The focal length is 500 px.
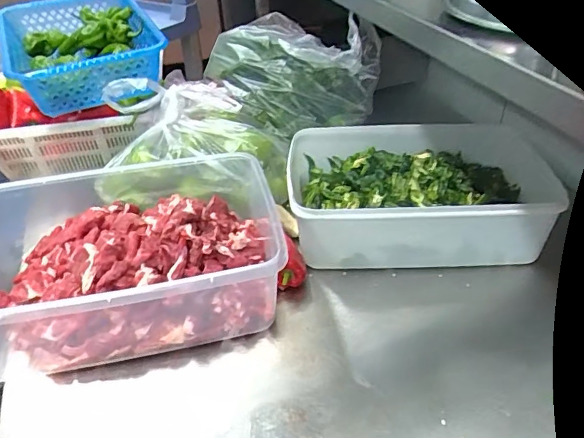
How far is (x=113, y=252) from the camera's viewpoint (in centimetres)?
51.4

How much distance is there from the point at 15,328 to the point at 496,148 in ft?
2.09

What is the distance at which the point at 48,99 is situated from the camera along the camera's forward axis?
0.66m

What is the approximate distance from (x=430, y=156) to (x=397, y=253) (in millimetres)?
162

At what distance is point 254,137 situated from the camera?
700 mm

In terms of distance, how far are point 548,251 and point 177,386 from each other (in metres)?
0.45

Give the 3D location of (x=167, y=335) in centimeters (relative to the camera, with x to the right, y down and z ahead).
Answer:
(-12.6, 11.8, 50.1)

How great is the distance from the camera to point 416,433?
1.429 ft

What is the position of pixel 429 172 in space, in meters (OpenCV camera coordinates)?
(0.179, -0.060, 0.644)

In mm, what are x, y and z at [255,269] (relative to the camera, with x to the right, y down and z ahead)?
(-34, 47, 463)

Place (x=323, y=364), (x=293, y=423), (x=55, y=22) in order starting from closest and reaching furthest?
1. (x=293, y=423)
2. (x=323, y=364)
3. (x=55, y=22)

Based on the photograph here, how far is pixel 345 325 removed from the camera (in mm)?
540

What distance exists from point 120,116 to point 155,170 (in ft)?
0.55

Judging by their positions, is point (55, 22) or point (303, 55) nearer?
point (303, 55)

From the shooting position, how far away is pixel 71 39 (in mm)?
810

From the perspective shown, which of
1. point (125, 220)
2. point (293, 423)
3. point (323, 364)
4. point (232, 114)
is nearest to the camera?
point (293, 423)

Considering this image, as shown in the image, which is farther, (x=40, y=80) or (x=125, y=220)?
(x=40, y=80)

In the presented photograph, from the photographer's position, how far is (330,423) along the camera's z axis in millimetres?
442

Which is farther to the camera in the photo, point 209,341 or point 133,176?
point 133,176

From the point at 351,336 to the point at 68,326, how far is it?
29.2cm

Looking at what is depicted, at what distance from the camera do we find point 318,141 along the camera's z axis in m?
0.71

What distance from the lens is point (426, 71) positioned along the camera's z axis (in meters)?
0.98

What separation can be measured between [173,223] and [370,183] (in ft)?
0.85
